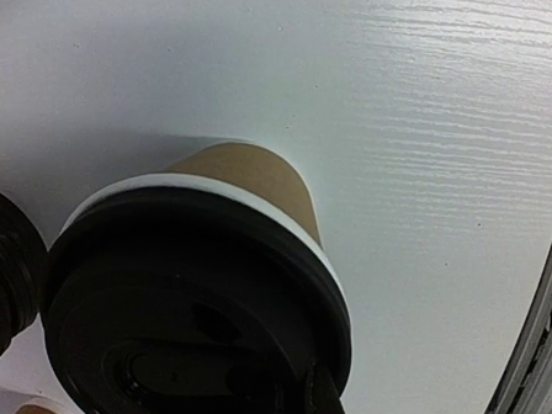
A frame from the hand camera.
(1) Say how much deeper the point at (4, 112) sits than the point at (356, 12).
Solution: 34 millimeters
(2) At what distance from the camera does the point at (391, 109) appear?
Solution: 173 millimeters
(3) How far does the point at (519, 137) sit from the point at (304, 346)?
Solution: 147 millimeters
